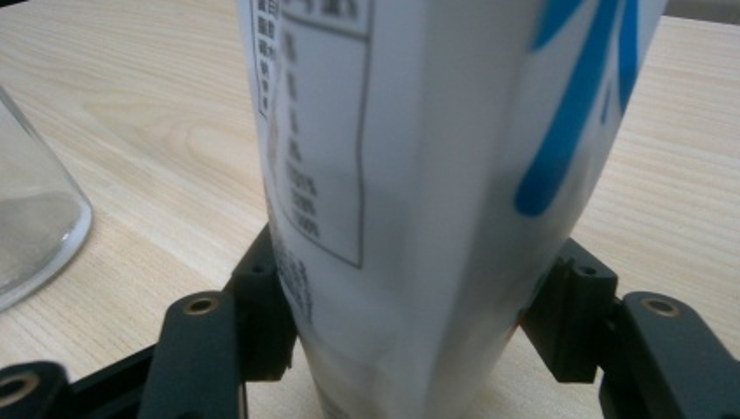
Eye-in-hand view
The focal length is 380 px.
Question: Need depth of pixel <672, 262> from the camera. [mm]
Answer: Around 143 mm.

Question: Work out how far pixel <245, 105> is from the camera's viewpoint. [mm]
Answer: Around 243 mm.

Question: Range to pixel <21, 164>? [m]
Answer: Around 0.134 m.

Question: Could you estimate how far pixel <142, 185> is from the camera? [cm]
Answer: Around 18.8 cm.

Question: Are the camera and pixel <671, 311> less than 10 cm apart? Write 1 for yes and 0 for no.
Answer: 1

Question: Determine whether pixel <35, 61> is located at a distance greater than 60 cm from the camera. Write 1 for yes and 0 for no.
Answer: 0

